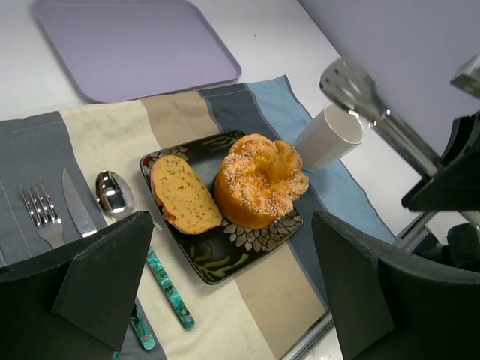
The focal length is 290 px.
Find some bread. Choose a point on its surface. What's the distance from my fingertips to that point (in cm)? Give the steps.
Where the fingertips would meet: at (230, 216), depth ≈ 14.9 cm
Bread: at (178, 190), depth ≈ 36.5 cm
Ahead = object depth - fingertip depth = 36.5 - 14.9 = 21.6 cm
Right of the fingertips ≈ -7.3 cm
Down from the fingertips ≈ -0.8 cm
Straight-line distance = √(ahead² + right² + down²) = √(21.6² + (-7.3)² + (-0.8)²) = 22.8 cm
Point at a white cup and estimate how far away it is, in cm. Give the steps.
Location: (312, 145)
Opposite edges: (310, 123), (343, 155)
Size in pixels = √((343 - 310)² + (155 - 123)²) = 46 px
True size ≈ 7.4 cm
Depth = focal length · true size / size in pixels = 290 · 7.4 / 46 = 46.7 cm
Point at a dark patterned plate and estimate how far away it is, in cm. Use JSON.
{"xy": [220, 251], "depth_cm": 38.6}
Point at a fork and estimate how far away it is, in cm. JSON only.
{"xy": [47, 223], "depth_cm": 31.9}
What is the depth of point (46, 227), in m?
0.316
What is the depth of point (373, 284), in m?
0.080
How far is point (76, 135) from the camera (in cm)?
37.1
